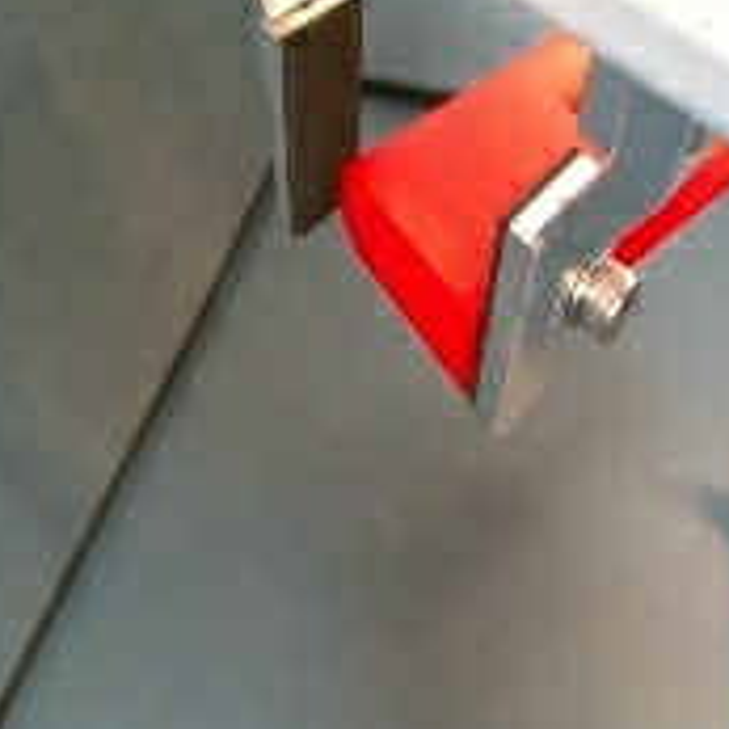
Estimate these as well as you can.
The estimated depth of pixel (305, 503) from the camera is 8.8 inches.
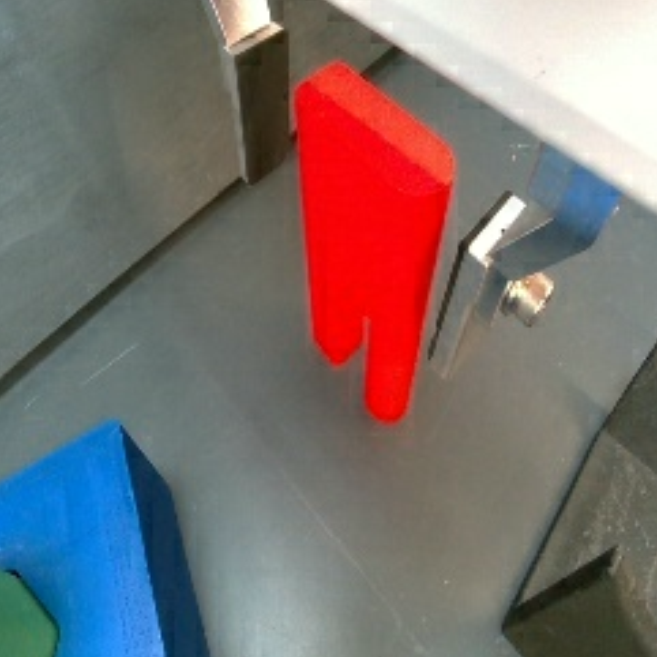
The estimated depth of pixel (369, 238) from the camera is 5.1 inches.
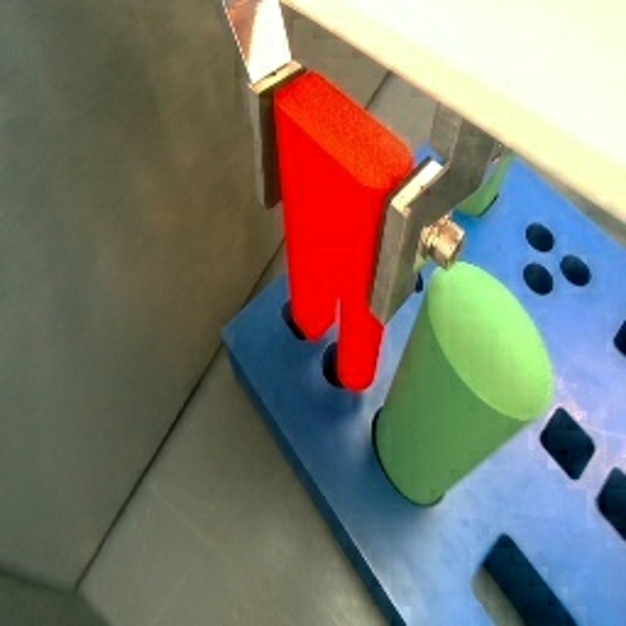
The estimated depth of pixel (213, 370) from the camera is 10.6 inches.
